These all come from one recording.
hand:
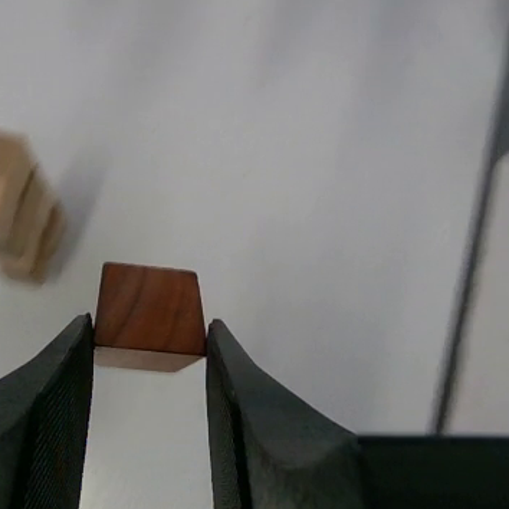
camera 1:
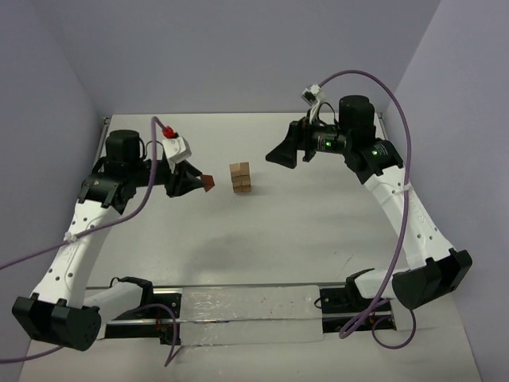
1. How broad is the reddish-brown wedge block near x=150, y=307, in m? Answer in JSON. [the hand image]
{"estimate_m": 0.029}
